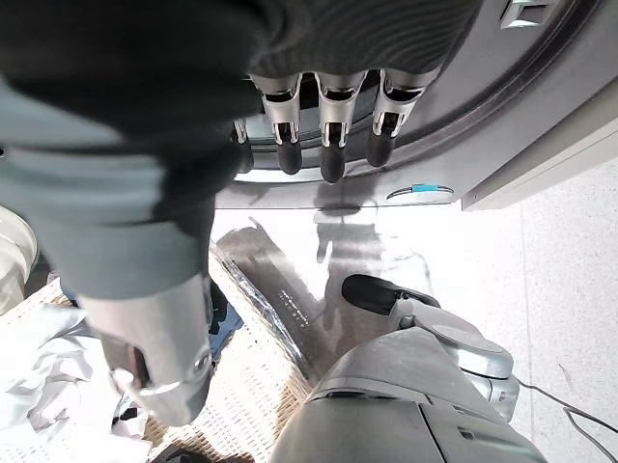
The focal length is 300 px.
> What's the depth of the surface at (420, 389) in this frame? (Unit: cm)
about 16.9 centimeters
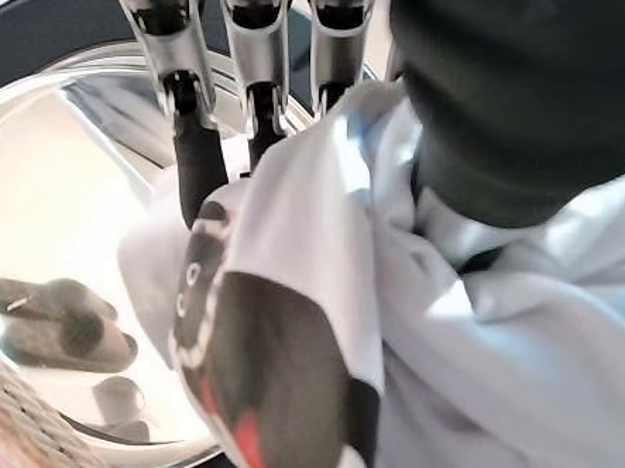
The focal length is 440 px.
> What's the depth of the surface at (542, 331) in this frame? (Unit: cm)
about 8.3 centimeters
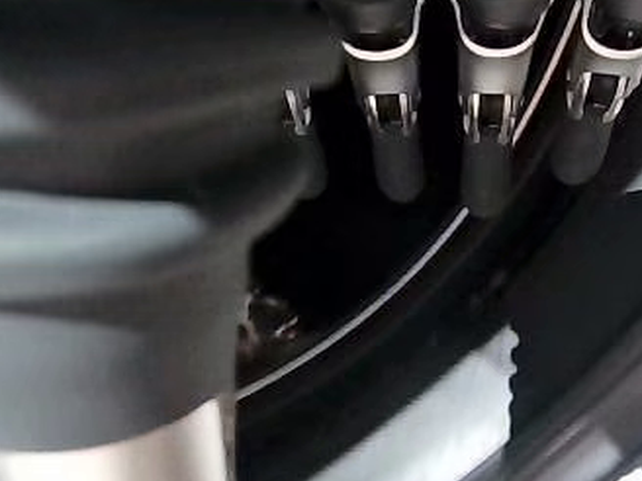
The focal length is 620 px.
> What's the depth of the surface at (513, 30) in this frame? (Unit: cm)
about 12.0 centimeters
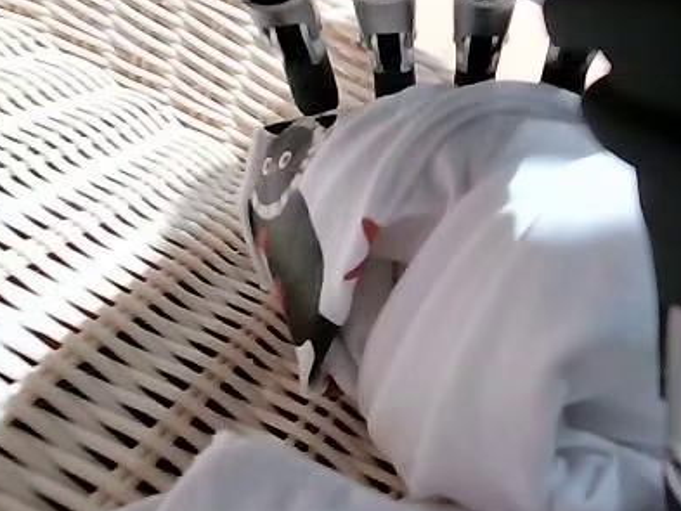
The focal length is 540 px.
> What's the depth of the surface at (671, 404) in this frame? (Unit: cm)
about 6.6 centimeters
